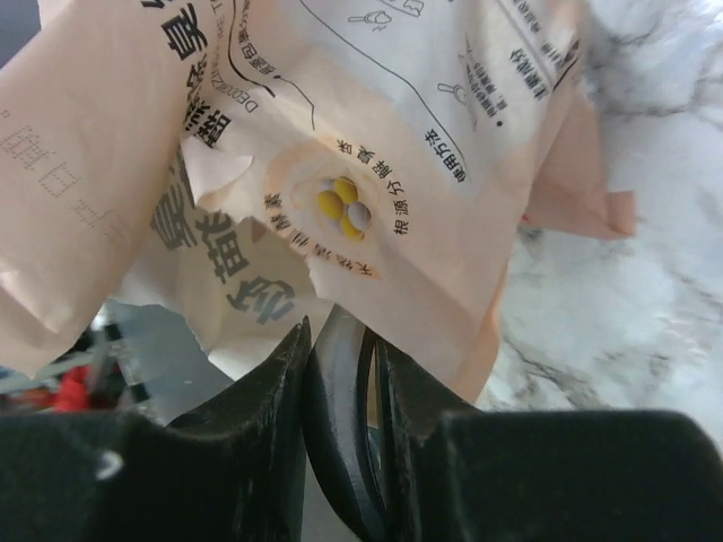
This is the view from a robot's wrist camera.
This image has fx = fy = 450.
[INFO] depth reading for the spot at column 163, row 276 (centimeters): 14.5
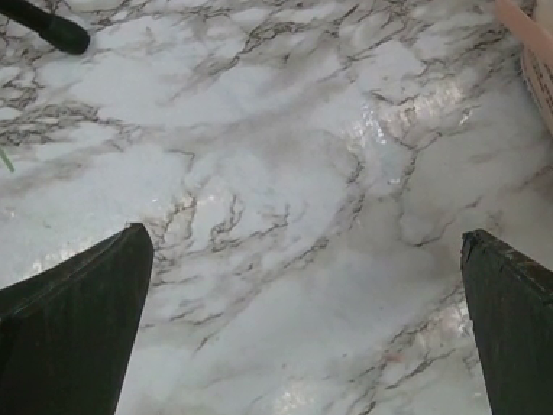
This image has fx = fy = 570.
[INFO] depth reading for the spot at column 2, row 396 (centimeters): 8.9
